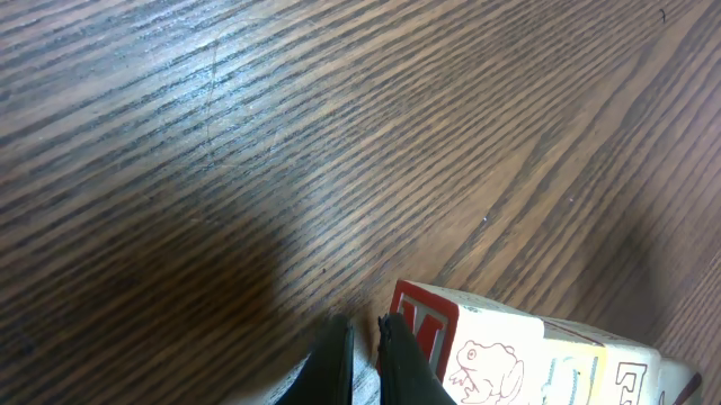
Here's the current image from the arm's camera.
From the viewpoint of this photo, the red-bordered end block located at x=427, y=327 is 9.1cm away.
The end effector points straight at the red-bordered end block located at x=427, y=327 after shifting 1.7cm right and 0.4cm up.
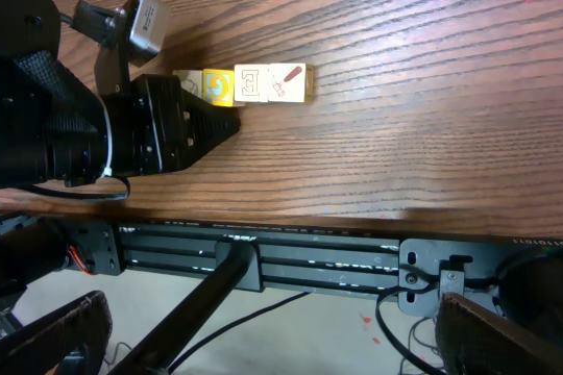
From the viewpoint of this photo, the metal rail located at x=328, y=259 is 30.7cm away.
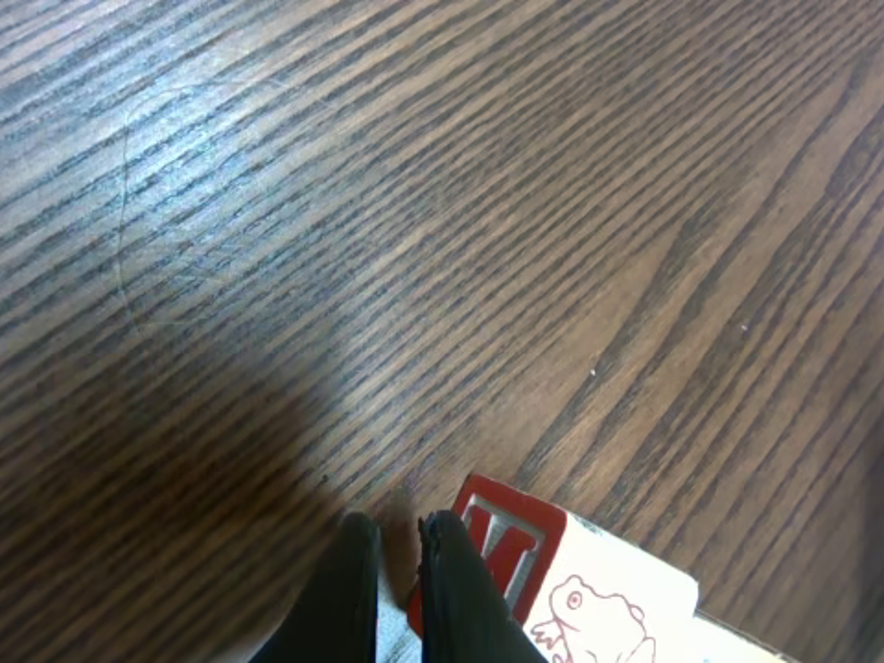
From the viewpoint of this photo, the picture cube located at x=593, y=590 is 8.8cm away.
